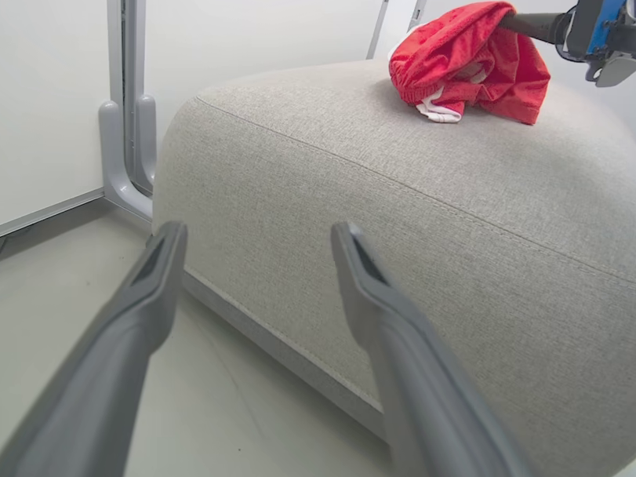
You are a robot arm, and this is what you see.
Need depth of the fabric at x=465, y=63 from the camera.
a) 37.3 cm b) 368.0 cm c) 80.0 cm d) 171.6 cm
a)

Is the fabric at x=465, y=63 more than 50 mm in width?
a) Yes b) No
a)

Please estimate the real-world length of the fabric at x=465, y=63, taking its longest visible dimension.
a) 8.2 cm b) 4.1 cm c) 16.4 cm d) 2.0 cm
c)

